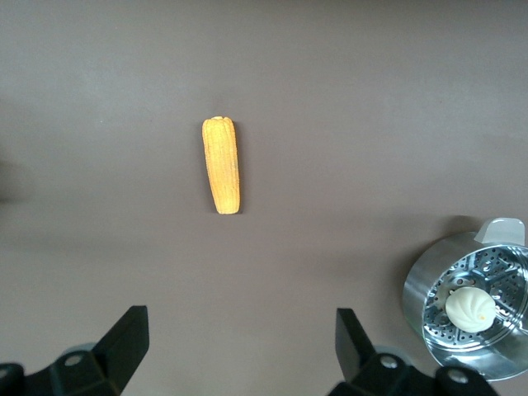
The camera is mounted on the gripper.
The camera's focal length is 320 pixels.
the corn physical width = 5cm
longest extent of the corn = 15cm
